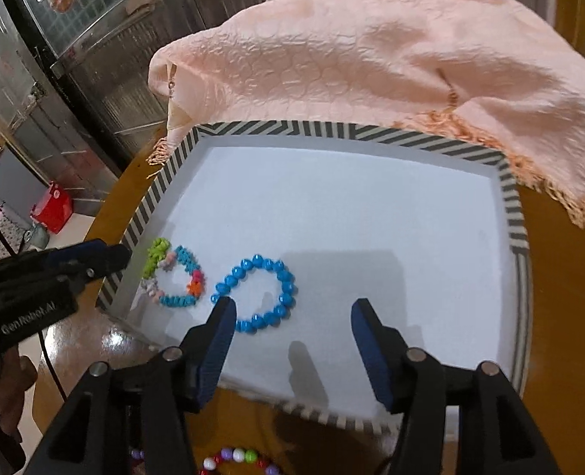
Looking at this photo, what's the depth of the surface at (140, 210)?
225 millimetres.
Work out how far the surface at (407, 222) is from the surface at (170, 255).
207 millimetres.
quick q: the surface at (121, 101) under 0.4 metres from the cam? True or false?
False.
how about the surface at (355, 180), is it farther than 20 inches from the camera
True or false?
False.
